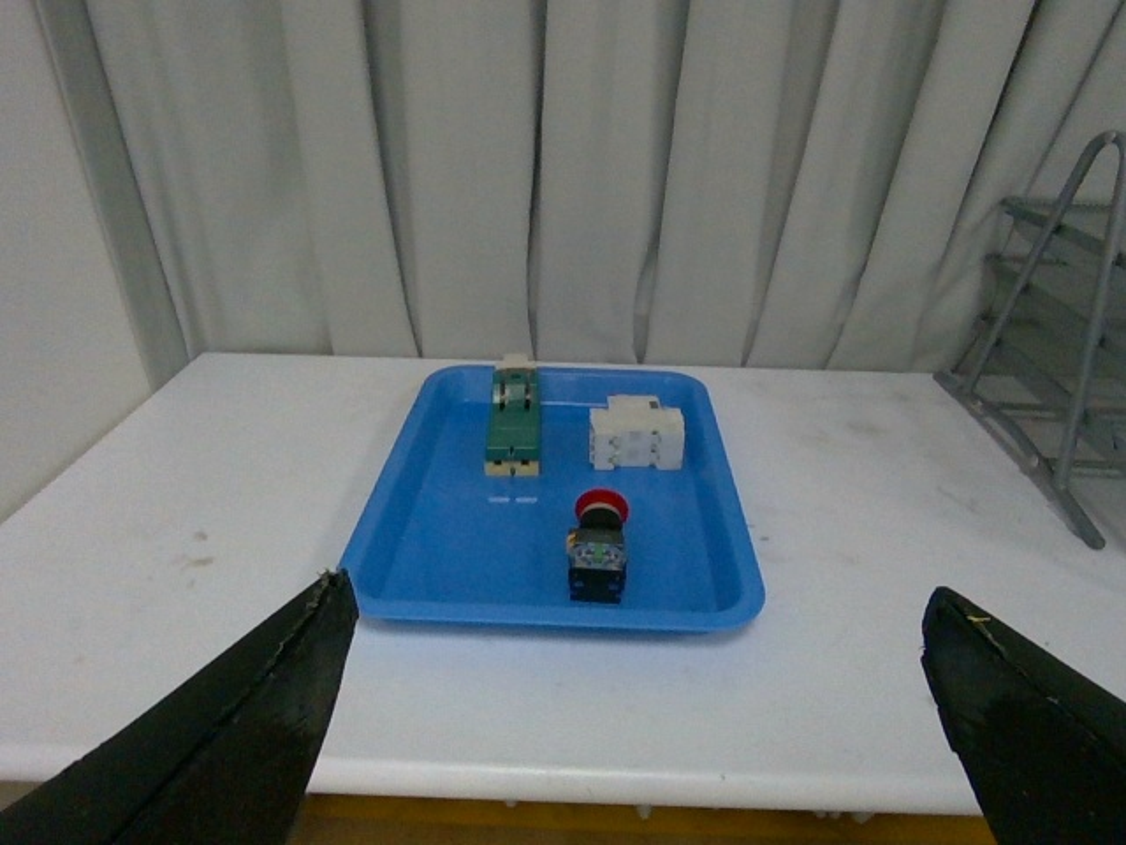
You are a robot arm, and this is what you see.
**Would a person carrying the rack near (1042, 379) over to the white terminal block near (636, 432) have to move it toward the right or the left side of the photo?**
left

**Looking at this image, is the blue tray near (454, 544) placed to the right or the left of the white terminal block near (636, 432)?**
left

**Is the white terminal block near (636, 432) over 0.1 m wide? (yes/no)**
no

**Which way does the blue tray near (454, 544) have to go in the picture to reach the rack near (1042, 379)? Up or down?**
up

